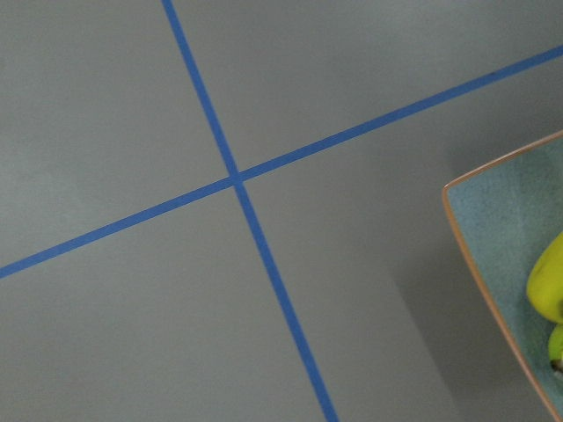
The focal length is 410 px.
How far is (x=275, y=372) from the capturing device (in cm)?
35.5

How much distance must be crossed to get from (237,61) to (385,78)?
0.497 feet

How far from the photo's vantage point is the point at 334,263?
369 millimetres

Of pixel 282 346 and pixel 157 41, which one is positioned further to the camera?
pixel 157 41

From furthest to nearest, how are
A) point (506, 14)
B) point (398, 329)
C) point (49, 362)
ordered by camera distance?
point (506, 14) > point (49, 362) > point (398, 329)

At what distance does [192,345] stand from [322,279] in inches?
5.18

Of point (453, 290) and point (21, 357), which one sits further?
point (21, 357)

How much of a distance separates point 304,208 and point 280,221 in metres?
0.026

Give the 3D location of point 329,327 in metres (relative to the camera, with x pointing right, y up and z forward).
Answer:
(0.042, -0.101, 0.359)

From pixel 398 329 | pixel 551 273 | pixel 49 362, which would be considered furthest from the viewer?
pixel 49 362

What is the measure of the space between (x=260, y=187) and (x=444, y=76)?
8.20 inches

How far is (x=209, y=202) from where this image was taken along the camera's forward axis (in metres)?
0.393

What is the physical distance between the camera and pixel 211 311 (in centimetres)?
37.1

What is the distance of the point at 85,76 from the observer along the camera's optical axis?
0.434 m

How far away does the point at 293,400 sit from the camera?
34.9 centimetres

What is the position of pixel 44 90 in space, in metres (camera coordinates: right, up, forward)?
(-0.254, 0.132, 0.436)

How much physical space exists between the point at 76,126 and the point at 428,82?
358 mm

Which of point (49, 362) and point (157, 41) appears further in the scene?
point (157, 41)

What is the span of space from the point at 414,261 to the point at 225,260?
0.171 meters

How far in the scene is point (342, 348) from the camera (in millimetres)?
354

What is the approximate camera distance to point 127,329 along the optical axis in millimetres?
376

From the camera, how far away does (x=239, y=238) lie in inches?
15.07

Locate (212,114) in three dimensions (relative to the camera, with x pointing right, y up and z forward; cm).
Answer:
(-7.0, 9.9, 41.1)
